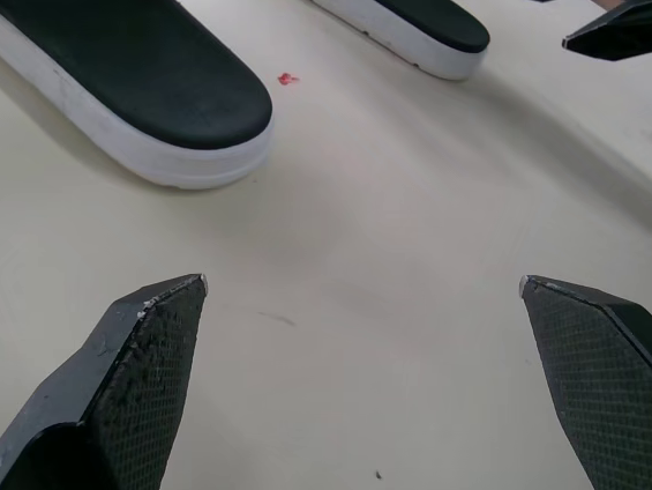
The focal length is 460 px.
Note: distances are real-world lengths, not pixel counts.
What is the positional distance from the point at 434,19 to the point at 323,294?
239mm

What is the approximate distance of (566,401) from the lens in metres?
0.085

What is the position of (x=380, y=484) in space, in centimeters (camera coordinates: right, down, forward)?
(1.6, 7.1, 13.3)

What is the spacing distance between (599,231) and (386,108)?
0.474 ft

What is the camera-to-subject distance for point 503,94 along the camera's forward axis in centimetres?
33.6

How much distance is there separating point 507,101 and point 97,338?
1.095 ft

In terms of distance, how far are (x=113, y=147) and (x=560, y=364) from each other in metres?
0.163

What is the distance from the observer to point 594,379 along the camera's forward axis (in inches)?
2.93

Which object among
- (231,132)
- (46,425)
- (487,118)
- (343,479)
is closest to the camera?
(46,425)

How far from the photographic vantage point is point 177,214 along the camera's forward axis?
169mm

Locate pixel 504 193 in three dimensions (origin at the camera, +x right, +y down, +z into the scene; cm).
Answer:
(10.1, -2.9, 25.8)

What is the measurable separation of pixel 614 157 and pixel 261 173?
279 millimetres

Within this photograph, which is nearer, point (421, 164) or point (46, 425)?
point (46, 425)

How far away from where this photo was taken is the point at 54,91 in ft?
0.583

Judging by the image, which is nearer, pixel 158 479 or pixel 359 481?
pixel 158 479

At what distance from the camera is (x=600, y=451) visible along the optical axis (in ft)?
0.240

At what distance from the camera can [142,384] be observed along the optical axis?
0.219 ft

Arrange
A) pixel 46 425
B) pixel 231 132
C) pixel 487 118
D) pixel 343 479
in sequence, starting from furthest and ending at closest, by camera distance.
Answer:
pixel 487 118
pixel 231 132
pixel 343 479
pixel 46 425

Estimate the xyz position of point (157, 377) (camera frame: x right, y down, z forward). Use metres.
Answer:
(-0.027, 0.021, 0.071)

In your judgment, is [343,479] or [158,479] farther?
[343,479]

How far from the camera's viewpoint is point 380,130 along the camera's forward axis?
0.836ft

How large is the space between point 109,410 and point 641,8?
28.3cm

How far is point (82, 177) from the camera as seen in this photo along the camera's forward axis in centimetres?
16.6
